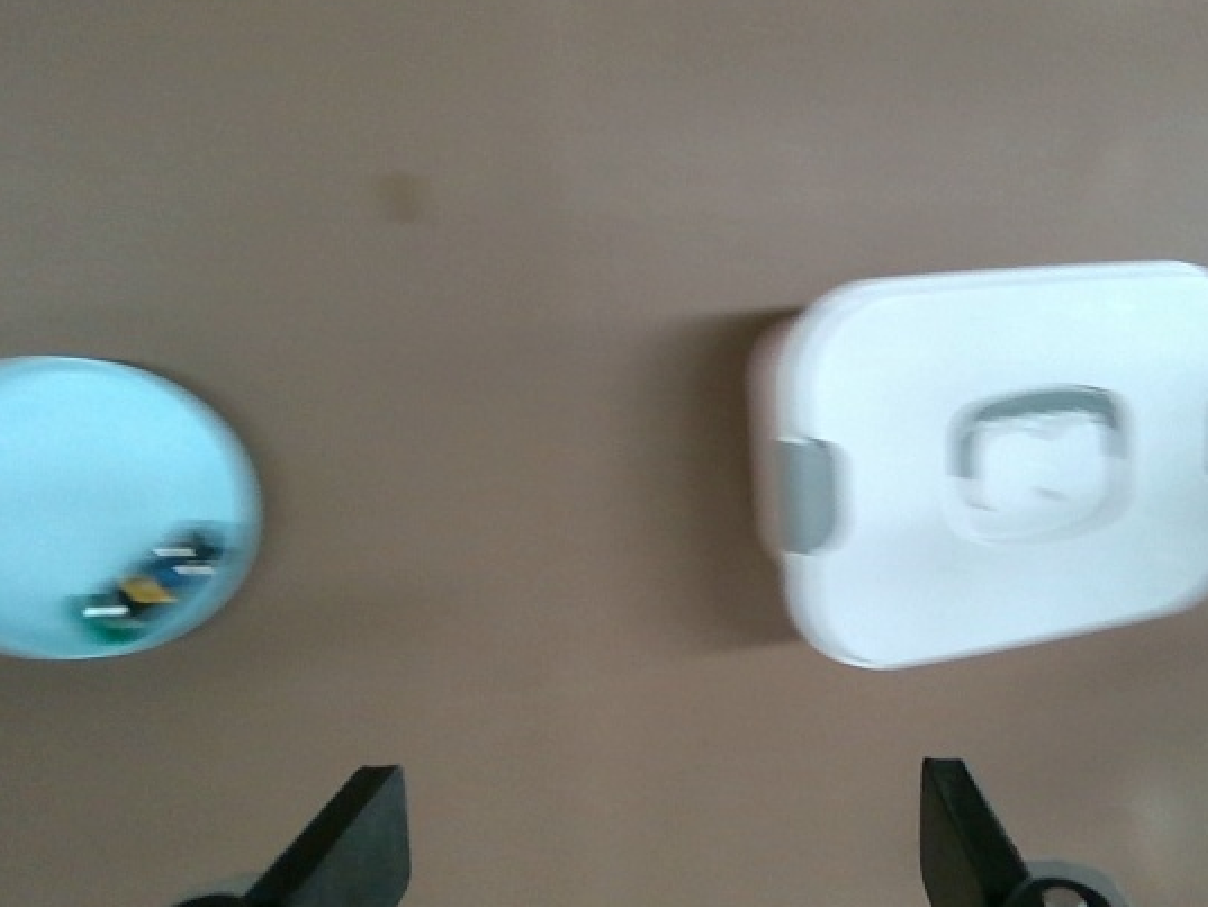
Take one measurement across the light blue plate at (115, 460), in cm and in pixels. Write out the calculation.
Actual size ~ 17.4 cm
Edges: (129, 367), (129, 651)
Apparent size = 651 - 367 = 284 px
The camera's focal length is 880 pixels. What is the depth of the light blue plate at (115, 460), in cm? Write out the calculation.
Depth = focal length * actual size / apparent size = 880 * 17.4 / 284 = 53.9 cm
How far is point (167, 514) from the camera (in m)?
0.547
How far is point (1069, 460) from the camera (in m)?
0.555
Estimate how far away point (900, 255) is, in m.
0.665
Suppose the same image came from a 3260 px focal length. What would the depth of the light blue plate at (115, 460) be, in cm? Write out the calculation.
Depth = focal length * actual size / apparent size = 3260 * 17.4 / 284 = 199.7 cm
